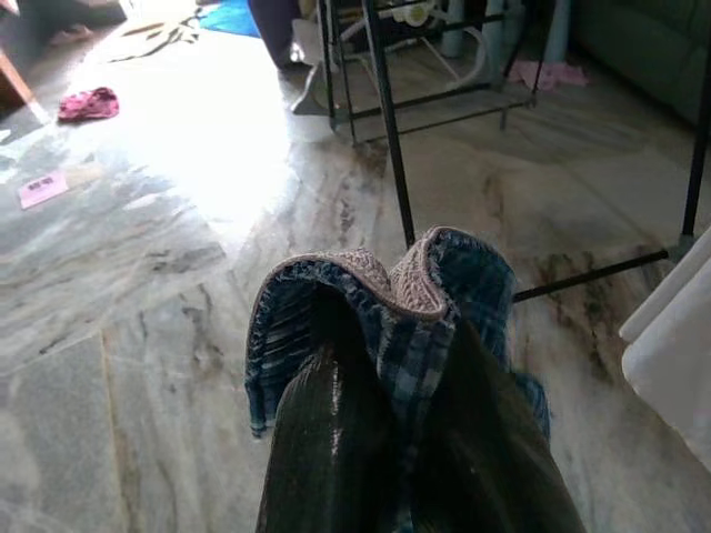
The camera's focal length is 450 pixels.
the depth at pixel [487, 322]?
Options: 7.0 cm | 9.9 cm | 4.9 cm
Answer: 9.9 cm
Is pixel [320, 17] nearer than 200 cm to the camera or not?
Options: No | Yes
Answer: Yes
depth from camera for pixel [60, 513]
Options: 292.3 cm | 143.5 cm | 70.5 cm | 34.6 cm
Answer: 70.5 cm
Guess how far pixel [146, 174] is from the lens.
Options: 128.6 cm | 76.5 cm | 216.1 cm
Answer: 128.6 cm
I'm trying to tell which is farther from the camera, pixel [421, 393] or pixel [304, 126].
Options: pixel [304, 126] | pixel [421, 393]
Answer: pixel [304, 126]
